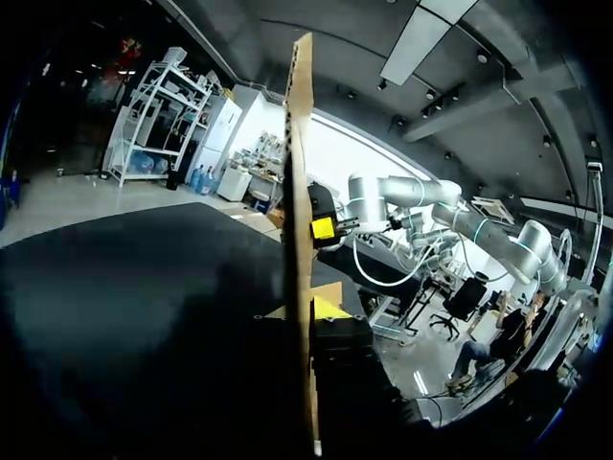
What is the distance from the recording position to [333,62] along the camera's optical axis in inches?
113.75

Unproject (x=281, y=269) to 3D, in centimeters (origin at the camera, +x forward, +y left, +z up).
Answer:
(54.0, 7.5, -12.3)

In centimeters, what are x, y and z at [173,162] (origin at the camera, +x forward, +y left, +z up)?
(282.7, 233.2, 108.1)

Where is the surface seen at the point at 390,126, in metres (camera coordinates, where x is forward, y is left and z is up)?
(4.062, -1.915, 2.312)

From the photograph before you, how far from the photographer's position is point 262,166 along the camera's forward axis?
470.6cm

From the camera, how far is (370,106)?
4015 millimetres

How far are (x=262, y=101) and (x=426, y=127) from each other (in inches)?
153.05

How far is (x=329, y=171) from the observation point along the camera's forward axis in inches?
190.03

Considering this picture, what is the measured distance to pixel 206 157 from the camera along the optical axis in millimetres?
3552

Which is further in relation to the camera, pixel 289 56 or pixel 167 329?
pixel 289 56

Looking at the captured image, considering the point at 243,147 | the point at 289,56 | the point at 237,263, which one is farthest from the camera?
the point at 243,147

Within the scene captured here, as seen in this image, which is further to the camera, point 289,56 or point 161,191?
point 289,56

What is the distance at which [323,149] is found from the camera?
4.76 metres

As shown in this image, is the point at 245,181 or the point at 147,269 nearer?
the point at 147,269

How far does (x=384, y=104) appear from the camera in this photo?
142.49 inches

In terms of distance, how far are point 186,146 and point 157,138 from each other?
66.5 cm

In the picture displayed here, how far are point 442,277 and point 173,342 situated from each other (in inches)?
101.50

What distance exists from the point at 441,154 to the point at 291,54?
416.5 cm

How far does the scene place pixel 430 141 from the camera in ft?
13.06

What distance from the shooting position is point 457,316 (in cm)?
235.8

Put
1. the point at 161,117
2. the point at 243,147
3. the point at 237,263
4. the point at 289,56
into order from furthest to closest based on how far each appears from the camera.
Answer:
the point at 243,147 → the point at 289,56 → the point at 161,117 → the point at 237,263

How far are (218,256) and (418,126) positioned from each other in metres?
4.06

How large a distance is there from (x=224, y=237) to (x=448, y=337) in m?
3.49
